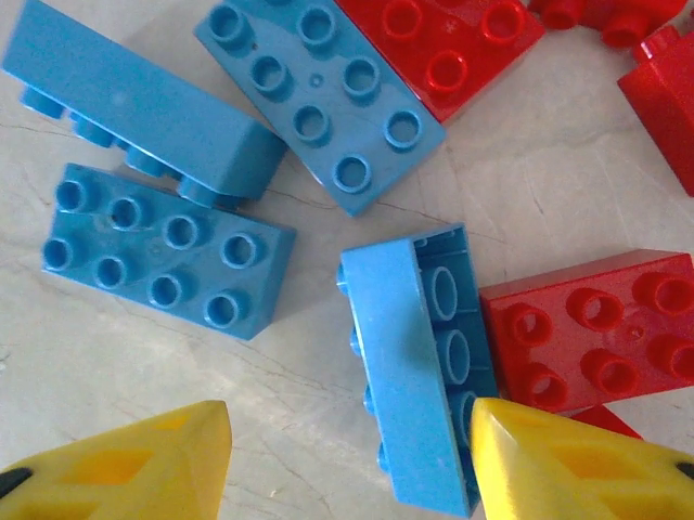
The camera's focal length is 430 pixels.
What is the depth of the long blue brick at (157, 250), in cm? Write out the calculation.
Physical span ≈ 6.5 cm
Edges: (54, 219), (279, 288)
Apparent span = √((279 - 54)² + (288 - 219)²) = 235 px
Depth = focal length · physical span / apparent span = 430 · 6.5 / 235 = 11.9 cm
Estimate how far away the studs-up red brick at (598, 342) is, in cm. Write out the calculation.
Physical span ≈ 3.4 cm
Edges: (582, 265), (611, 399)
Apparent span = √((611 - 582)² + (399 - 265)²) = 137 px
Depth = focal length · physical span / apparent span = 430 · 3.4 / 137 = 10.7 cm
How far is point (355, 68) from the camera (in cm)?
10.2
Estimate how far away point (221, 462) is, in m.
0.088
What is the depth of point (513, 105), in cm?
11.8
